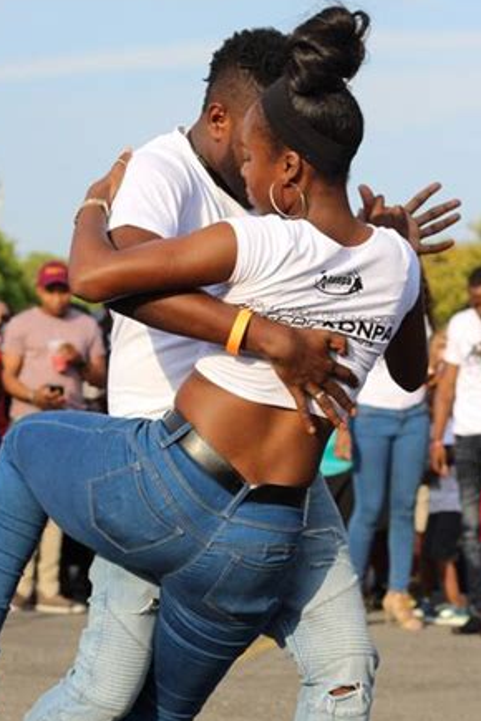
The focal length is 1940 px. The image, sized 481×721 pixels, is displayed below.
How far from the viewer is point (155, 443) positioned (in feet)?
14.7

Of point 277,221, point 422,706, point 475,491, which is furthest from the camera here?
point 475,491

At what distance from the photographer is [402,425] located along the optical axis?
485 inches

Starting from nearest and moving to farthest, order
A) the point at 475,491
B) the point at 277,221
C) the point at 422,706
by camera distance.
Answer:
the point at 277,221, the point at 422,706, the point at 475,491

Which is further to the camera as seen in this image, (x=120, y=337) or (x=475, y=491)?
(x=475, y=491)

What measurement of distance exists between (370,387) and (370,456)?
0.45 meters

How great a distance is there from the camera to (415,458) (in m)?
12.4

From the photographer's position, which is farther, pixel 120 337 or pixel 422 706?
pixel 422 706

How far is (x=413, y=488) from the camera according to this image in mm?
12444

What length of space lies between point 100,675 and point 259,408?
81 cm

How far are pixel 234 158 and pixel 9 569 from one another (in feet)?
3.86

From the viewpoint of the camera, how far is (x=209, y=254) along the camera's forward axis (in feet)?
14.2

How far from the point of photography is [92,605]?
489cm

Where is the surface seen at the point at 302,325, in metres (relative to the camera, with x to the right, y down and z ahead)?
(0.14, -0.08, 4.47)

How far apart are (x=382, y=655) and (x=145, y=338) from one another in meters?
6.36

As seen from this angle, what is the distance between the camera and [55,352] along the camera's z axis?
12.5m

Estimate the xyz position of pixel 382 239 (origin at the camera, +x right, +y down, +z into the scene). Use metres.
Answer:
(0.33, -0.28, 4.58)

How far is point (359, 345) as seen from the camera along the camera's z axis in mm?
4566

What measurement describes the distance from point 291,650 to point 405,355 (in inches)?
31.8

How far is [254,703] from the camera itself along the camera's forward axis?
29.9 ft

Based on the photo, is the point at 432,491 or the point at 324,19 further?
the point at 432,491

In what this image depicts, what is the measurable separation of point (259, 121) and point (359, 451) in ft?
26.3

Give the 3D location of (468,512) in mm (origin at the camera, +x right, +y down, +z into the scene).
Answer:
(1471, 984, 12486)
